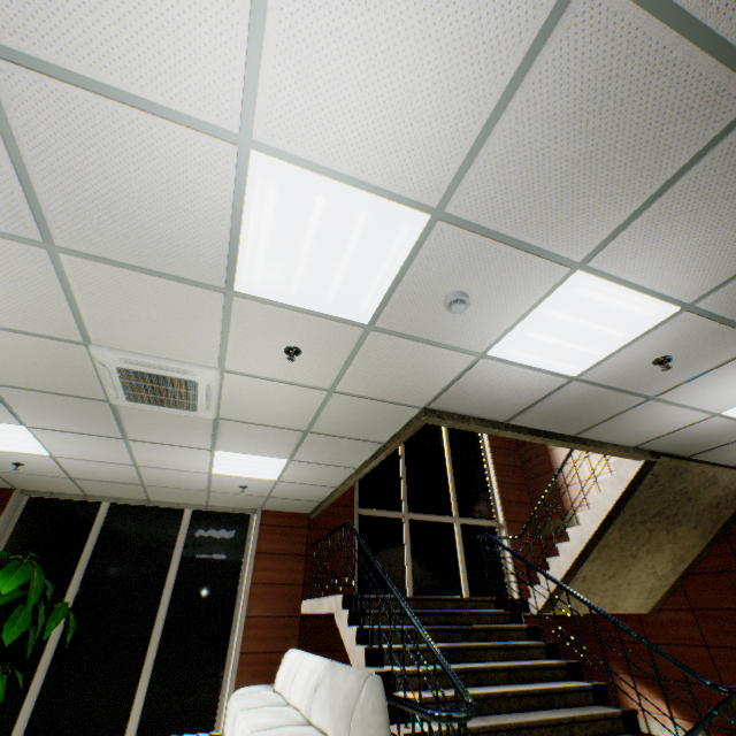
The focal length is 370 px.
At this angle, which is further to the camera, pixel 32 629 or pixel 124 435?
pixel 32 629

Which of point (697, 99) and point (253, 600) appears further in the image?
point (253, 600)

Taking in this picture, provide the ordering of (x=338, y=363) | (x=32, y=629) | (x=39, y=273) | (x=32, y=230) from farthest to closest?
(x=32, y=629)
(x=338, y=363)
(x=39, y=273)
(x=32, y=230)

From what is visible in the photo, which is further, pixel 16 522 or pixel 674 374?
pixel 16 522

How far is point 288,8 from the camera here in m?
1.31

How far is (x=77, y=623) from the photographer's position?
5297 mm

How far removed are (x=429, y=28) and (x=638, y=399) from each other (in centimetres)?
374

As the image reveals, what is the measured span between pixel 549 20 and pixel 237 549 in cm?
805

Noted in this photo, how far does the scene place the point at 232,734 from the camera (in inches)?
167

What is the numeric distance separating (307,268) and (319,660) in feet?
14.7

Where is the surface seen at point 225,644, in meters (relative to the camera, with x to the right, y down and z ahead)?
(-2.41, 4.69, 6.25)

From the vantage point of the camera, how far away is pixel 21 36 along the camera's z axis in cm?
137

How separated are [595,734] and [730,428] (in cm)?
354

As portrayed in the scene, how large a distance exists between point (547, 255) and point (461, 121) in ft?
3.29

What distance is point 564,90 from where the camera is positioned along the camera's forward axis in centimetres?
152

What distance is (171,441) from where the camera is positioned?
4.52 m

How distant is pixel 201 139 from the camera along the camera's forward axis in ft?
5.49

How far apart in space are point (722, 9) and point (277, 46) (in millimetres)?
1616

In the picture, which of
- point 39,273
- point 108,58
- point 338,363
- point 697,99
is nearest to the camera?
point 108,58

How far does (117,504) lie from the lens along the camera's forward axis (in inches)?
265

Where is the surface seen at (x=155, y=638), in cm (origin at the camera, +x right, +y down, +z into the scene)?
(-341, 436, 592)

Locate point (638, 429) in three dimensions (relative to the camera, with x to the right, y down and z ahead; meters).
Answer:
(3.14, 0.71, 4.27)

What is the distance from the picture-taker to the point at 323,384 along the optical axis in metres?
3.43
